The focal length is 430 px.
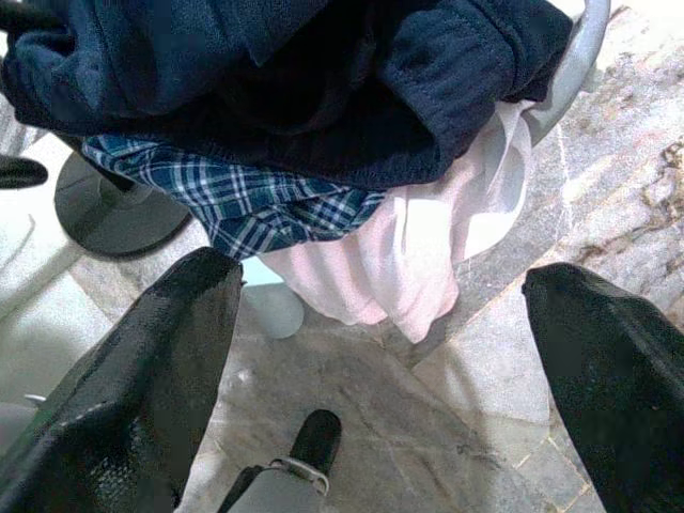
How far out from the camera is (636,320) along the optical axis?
6.9 centimetres

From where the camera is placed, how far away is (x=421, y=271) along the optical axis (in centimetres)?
21.9

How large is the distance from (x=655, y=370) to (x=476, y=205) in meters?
0.155

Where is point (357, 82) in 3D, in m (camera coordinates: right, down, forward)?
(0.005, -0.066, 0.162)

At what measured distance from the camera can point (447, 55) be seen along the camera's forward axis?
0.149 metres

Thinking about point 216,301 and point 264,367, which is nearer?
point 216,301

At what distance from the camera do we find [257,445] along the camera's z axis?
2.328 ft

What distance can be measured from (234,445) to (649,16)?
1.198 m

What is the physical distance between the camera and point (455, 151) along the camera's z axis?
0.532ft

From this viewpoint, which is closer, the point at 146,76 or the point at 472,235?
the point at 146,76

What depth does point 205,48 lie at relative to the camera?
0.420 ft

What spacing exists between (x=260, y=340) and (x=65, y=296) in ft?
1.258

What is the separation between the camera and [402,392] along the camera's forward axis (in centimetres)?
71.9

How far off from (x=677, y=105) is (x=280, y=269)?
98.3cm

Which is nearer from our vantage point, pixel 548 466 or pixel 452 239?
pixel 452 239

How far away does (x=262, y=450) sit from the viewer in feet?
2.318

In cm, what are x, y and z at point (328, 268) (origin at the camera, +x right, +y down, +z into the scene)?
(-0.8, 0.7, 23.2)

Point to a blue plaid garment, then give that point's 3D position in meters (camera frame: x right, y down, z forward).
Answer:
(267, 208), at (-0.034, -0.021, 0.196)
